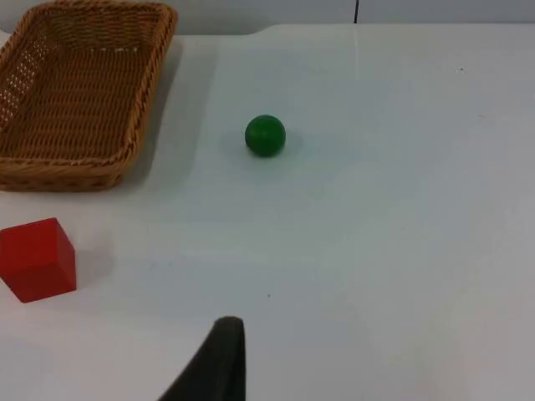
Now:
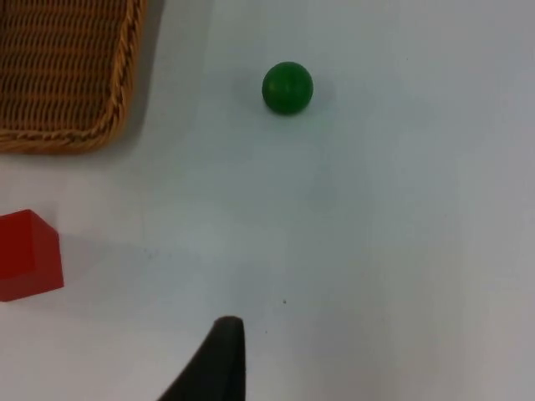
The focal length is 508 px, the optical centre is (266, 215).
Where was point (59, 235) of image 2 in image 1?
[75, 250]
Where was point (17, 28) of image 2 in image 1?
[50, 104]
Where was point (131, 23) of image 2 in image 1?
[145, 90]
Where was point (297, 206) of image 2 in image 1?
[277, 222]
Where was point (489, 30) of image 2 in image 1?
[425, 98]
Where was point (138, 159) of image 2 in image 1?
[144, 193]
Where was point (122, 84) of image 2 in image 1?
[136, 129]
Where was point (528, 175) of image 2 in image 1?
[466, 195]
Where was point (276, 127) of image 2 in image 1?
[258, 167]
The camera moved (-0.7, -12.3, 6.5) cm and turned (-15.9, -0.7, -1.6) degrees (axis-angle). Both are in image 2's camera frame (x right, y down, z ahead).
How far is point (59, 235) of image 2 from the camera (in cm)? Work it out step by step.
Match in image 1: (75, 250)
Lens distortion: small
Corrected for the turn = (75, 250) rotated by (15.9, 0.7, 1.6) degrees = (79, 102)
Disparity in y = 102 − 235 = -133 px
Pixels from centre = 102 − 215 = -113 px
Depth = (focal length × move down − pixels from centre × move ahead) / disparity = (508 × (-12.3) − (-113) × 6.5) / (-133) = (-6248.4 − (-734.5)) / (-133) = -5513.9 / (-133) = 41.5 cm
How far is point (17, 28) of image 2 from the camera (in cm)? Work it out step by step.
Match in image 1: (50, 104)
Lens distortion: small
Corrected for the turn = (50, 104) rotated by (15.9, 0.7, 1.6) degrees = (40, -63)
Disparity in y = -63 − 28 = -91 px
Pixels from centre = -63 − 215 = -278 px
Depth = (focal length × move down − pixels from centre × move ahead) / disparity = (508 × (-12.3) − (-278) × 6.5) / (-91) = (-6248.4 − (-1807)) / (-91) = -4441.4 / (-91) = 48.8 cm
